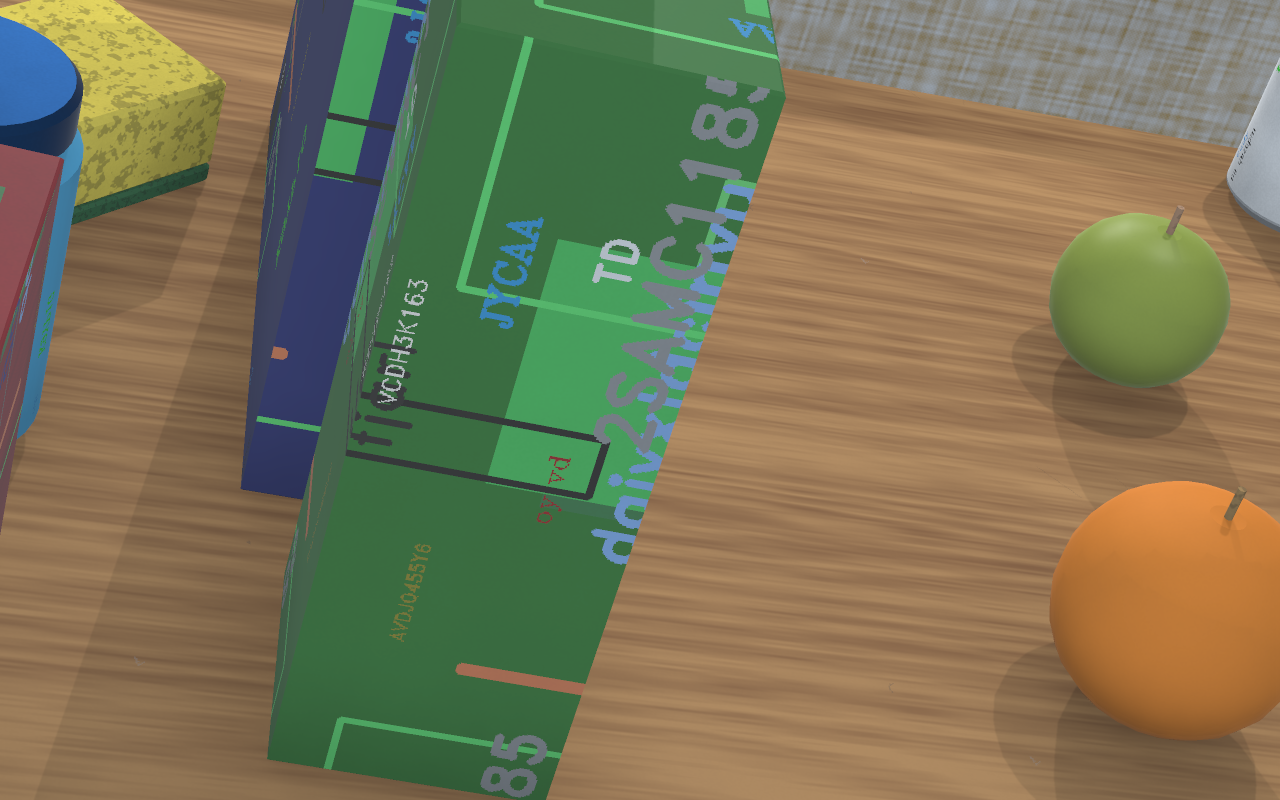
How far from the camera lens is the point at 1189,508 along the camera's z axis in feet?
2.453

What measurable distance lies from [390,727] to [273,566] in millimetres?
83

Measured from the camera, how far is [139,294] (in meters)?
0.814

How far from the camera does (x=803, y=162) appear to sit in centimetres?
98.9

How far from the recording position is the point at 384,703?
661mm

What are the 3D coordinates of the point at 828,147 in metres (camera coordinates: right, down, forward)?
(0.069, -0.093, 1.003)

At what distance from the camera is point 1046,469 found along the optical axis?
0.869 meters

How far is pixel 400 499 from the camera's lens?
2.049 ft

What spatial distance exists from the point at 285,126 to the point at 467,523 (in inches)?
9.48

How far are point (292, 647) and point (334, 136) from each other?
130 millimetres

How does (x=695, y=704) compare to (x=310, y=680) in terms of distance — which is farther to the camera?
(x=695, y=704)

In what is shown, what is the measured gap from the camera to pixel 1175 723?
74.4cm

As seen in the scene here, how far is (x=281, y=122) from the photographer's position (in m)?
0.853

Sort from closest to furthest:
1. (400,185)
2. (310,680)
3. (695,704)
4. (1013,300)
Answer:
(400,185)
(310,680)
(695,704)
(1013,300)

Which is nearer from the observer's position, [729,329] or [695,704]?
[695,704]

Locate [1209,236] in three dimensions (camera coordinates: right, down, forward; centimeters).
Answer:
(21.5, -6.2, 102.7)

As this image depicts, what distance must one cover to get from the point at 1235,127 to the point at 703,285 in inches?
36.69

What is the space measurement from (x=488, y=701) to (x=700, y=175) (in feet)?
0.511

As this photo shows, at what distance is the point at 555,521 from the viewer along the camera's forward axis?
2.068ft

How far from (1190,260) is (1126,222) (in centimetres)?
2.6

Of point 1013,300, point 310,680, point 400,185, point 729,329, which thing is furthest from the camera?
point 1013,300

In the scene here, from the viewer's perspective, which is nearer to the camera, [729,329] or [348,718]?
[348,718]

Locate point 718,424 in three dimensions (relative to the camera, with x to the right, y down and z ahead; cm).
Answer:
(2.4, 0.8, 84.0)
